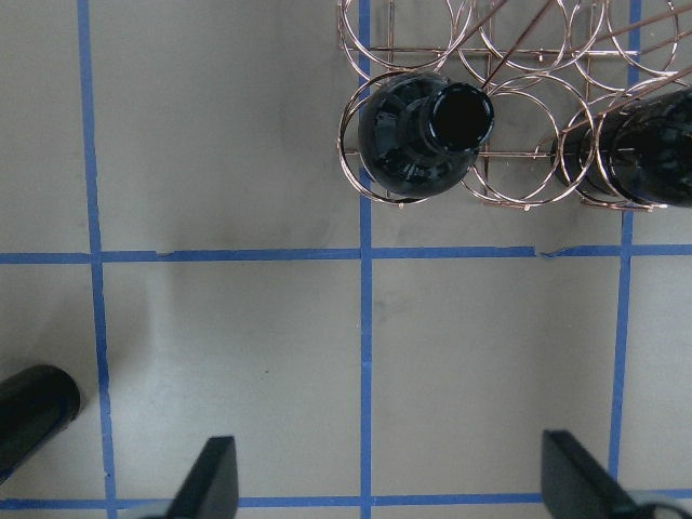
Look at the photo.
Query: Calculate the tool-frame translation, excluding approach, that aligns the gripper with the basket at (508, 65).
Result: 12.6 centimeters right and 20.1 centimeters up
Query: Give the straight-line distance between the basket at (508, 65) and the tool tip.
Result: ~37.7 centimeters
